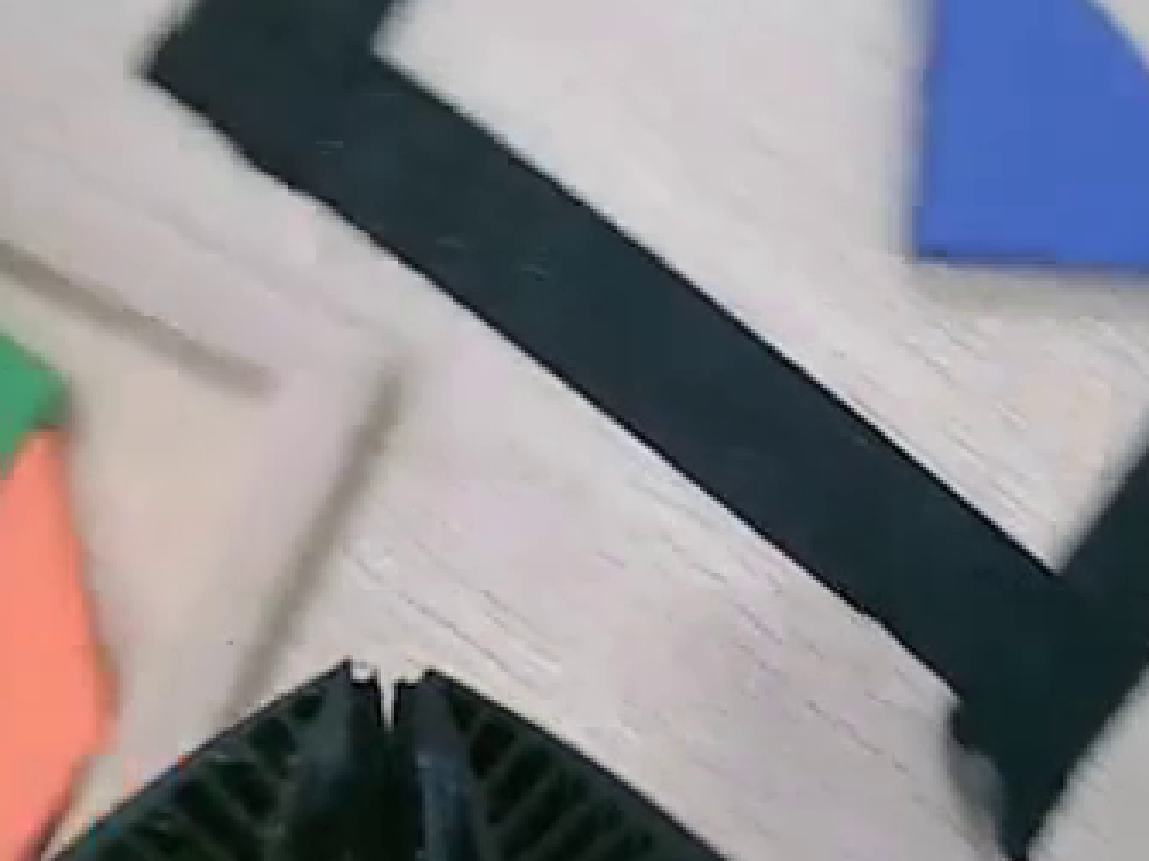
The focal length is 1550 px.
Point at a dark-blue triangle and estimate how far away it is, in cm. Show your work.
Location: (1058, 73)
Edge pixels: (910, 221), (1138, 45)
Size in pixels = √((1138 - 910)² + (221 - 45)²) = 288 px
True size ≈ 3.2 cm
Distance from the camera = focal length · true size / size in pixels = 1550 · 3.2 / 288 = 17.2 cm
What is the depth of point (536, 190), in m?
0.181
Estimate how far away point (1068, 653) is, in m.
0.192
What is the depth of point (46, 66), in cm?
17.4
